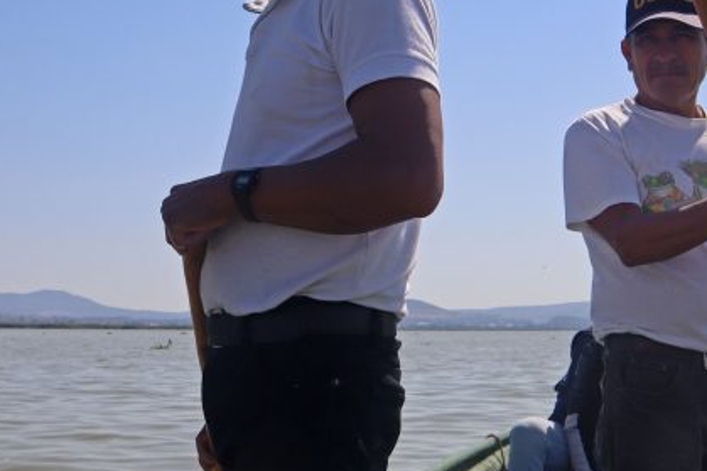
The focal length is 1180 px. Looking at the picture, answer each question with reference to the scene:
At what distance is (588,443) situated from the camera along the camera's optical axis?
527 cm

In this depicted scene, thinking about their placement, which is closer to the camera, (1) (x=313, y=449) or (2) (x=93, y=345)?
(1) (x=313, y=449)

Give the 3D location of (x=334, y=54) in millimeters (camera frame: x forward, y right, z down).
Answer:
(1758, -27, -270)

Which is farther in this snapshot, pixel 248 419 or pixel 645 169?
pixel 645 169

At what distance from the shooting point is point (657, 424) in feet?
8.96

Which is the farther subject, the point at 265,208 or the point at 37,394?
the point at 37,394

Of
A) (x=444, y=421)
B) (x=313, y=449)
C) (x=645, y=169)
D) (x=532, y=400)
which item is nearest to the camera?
(x=313, y=449)

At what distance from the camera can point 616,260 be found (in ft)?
9.56

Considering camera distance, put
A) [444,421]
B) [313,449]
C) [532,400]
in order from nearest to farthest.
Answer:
[313,449] → [444,421] → [532,400]

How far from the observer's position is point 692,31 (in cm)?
301

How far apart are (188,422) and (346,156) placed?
48.2 feet

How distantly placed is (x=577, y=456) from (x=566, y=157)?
8.49 ft

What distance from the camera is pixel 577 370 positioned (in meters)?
5.33

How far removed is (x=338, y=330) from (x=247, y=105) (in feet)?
1.37

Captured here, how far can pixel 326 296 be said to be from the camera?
1.74 metres

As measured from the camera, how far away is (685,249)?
2.69 meters

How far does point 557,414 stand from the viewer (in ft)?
18.3

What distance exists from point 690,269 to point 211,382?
4.65 feet

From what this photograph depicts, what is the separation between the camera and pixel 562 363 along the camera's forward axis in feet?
129

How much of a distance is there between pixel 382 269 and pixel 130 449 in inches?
455

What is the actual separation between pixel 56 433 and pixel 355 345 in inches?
528

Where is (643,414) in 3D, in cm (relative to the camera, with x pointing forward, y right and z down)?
(274, 67, 41)

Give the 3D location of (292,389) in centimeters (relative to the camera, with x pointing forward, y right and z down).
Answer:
(170, -8, 22)
